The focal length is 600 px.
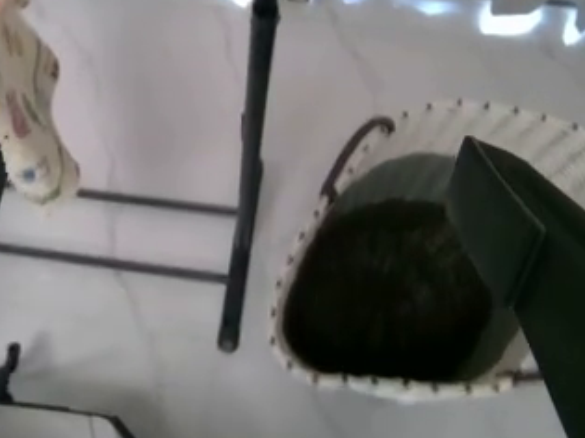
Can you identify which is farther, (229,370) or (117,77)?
(117,77)

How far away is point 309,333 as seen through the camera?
3.792ft

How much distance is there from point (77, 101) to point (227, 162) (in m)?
0.379

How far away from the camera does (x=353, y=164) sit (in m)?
0.821

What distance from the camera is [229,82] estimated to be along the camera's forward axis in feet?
4.472

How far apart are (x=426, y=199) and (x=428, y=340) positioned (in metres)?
0.260

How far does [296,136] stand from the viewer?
1.335m

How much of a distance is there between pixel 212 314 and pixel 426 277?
1.364ft

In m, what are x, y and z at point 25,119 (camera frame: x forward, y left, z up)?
(0.574, 0.273, 0.101)

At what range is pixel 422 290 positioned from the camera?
1.212m

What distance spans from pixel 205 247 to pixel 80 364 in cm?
33.2

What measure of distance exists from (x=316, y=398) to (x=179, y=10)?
3.074ft

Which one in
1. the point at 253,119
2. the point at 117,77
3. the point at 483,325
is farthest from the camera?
the point at 117,77

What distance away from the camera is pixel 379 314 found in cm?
118.7

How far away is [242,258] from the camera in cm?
118.9

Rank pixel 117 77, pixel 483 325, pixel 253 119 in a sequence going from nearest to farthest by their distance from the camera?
1. pixel 253 119
2. pixel 483 325
3. pixel 117 77

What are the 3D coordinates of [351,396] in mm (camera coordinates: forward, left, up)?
(1159, -103, -322)

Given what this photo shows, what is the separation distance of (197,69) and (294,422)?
78.4 cm

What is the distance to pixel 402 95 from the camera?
1.400m

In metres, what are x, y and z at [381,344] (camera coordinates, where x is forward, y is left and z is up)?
(1.171, -0.158, -0.229)

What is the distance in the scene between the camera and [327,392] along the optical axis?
115.6 centimetres

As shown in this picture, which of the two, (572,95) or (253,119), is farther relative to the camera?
(572,95)

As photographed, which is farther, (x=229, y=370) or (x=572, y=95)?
(x=572, y=95)
